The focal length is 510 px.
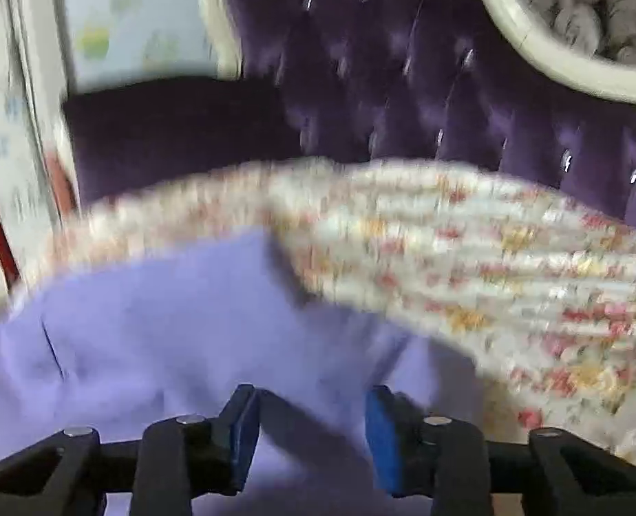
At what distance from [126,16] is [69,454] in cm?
94.5

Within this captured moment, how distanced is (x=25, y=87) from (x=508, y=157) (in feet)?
3.641

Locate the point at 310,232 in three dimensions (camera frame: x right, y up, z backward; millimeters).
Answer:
(-8, 25, -505)

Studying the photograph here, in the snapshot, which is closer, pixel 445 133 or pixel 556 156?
pixel 556 156

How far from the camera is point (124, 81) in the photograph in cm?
72.0

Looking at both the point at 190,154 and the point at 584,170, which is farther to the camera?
the point at 190,154

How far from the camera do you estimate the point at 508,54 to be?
611 millimetres

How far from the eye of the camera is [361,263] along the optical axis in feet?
1.484

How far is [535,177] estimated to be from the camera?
601mm

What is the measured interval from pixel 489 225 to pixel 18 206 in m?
1.176

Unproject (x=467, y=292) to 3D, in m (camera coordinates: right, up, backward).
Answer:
(0.120, -0.027, -0.400)

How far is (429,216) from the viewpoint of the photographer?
53.4 centimetres

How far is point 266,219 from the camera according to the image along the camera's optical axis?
52.6 centimetres

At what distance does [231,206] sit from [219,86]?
0.284 meters

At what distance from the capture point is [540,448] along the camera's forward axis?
79mm

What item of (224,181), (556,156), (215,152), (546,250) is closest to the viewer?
(546,250)

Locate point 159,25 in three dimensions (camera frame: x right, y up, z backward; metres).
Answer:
(-0.295, 0.438, -0.859)

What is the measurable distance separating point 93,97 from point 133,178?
0.150 metres

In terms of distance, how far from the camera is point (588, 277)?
0.401m

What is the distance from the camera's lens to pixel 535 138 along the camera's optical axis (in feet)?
1.946

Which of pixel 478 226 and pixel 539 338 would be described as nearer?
pixel 539 338

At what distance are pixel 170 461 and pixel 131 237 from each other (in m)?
0.521

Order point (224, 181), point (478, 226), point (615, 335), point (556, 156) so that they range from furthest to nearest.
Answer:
point (224, 181) > point (556, 156) > point (478, 226) > point (615, 335)
